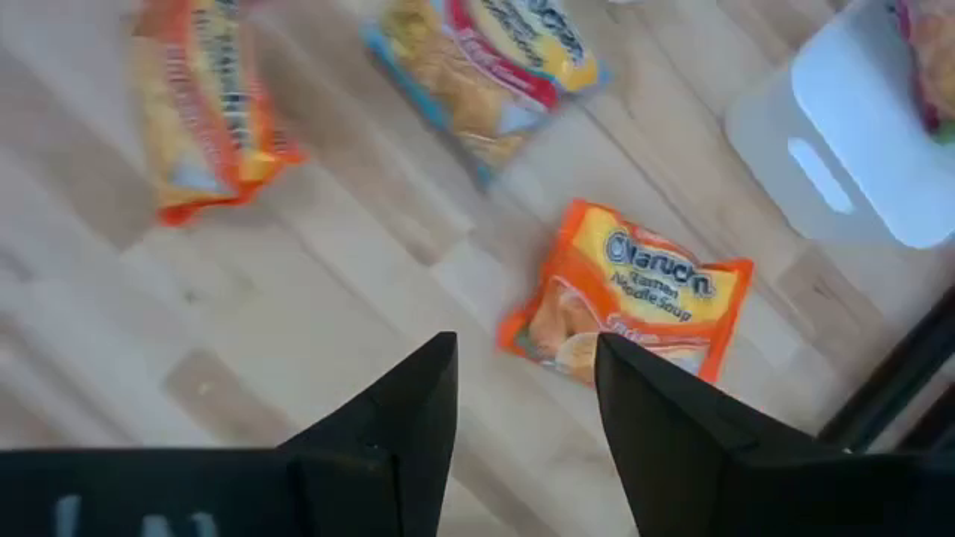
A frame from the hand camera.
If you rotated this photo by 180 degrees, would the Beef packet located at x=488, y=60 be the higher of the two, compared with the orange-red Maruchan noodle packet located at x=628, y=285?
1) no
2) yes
1)
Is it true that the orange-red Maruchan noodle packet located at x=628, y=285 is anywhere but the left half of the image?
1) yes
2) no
1)
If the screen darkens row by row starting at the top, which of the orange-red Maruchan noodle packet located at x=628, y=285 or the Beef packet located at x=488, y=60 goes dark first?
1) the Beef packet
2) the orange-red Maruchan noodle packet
1)
